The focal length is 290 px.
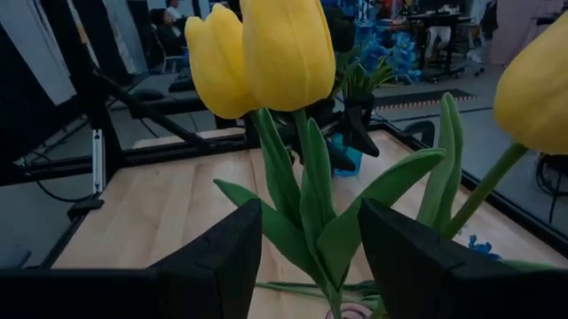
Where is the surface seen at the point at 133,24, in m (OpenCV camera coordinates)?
(-2.376, -2.120, 4.435)

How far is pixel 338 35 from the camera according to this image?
388 millimetres

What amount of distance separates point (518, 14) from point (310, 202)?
18.702 ft

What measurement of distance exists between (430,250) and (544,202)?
2246mm

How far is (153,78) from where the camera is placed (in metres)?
1.39

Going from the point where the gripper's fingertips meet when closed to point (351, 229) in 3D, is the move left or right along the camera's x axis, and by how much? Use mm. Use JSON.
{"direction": "right", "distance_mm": 19}

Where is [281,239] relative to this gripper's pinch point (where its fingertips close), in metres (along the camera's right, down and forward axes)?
(-0.013, 0.021, 0.034)

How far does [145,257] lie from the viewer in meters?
0.44

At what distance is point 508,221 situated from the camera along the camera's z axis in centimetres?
45.3

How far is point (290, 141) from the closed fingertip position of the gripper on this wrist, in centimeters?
28.8

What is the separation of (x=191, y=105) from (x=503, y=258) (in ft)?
3.27

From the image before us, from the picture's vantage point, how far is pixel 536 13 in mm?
4041

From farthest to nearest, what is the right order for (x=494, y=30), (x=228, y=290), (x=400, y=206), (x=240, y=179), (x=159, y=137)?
(x=494, y=30) > (x=159, y=137) > (x=240, y=179) > (x=400, y=206) > (x=228, y=290)

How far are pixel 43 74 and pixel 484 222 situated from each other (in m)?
4.05

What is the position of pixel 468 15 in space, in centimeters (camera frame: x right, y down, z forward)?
(275.3, -220.8, 433.2)

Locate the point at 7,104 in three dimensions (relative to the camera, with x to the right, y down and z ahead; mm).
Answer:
(-2638, -536, 2703)

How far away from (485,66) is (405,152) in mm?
5221

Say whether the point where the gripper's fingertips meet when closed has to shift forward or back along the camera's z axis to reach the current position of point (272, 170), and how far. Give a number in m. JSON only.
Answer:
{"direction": "forward", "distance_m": 0.036}

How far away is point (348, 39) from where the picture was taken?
1.295 ft

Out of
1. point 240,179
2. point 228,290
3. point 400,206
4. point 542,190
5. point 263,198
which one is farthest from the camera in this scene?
point 542,190

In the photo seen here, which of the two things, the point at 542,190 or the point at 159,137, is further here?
the point at 542,190

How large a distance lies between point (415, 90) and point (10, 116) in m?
4.62

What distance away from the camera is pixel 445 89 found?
3.91 m

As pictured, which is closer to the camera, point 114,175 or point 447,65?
point 114,175

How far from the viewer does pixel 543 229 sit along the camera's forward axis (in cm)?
41.4

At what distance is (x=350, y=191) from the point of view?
55.8 centimetres

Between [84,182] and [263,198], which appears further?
[84,182]
